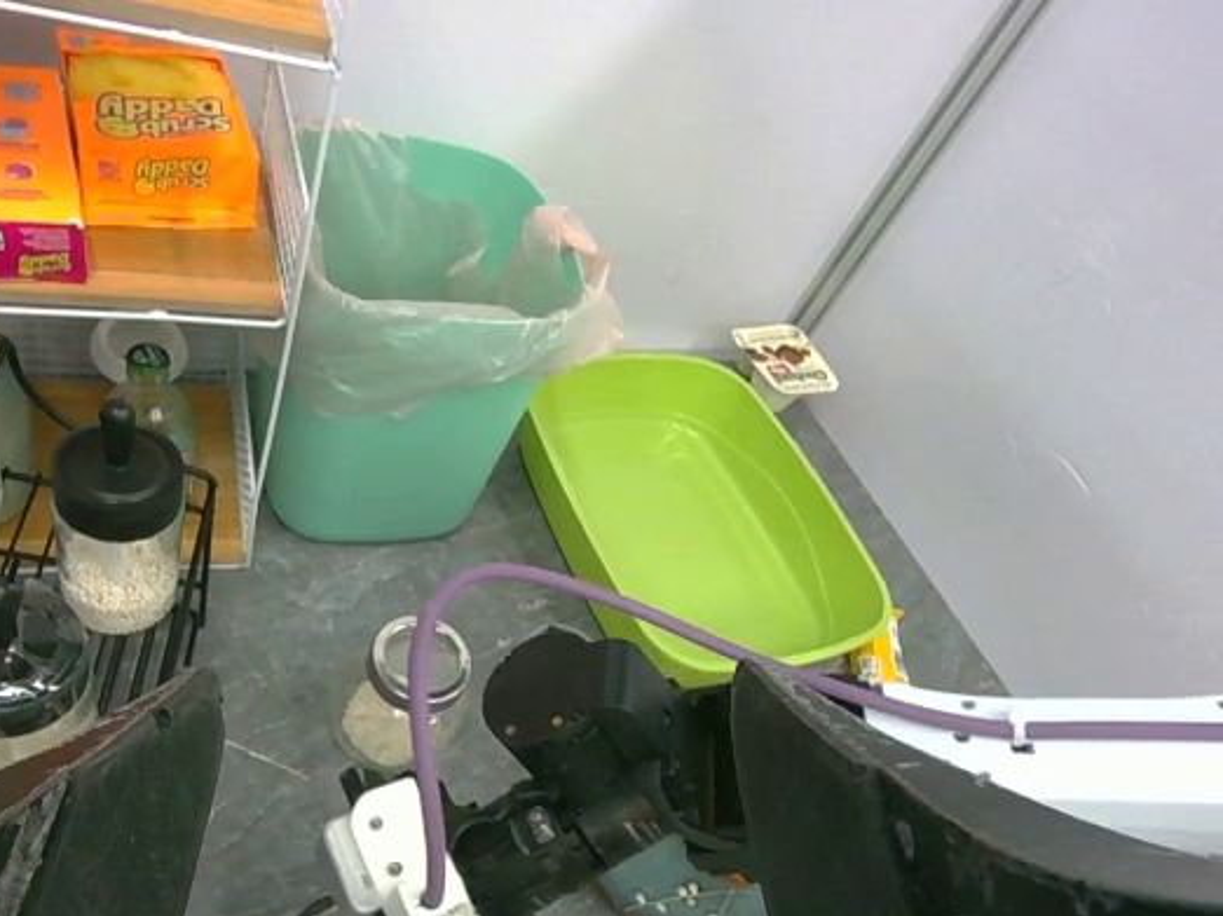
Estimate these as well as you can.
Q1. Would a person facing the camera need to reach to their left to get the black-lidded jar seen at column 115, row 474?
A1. No.

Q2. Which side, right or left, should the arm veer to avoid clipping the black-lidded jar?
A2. Right.

